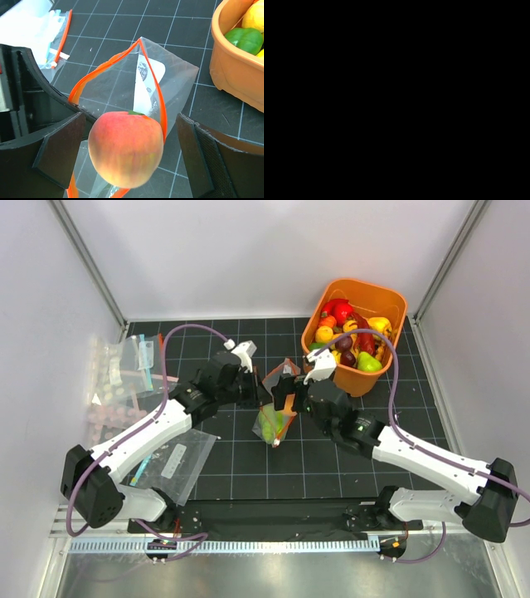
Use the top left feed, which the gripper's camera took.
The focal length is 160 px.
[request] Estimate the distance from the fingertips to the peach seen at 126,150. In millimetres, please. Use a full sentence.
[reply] From the fingertips, the distance to the peach seen at 126,150 comes to 30 millimetres.
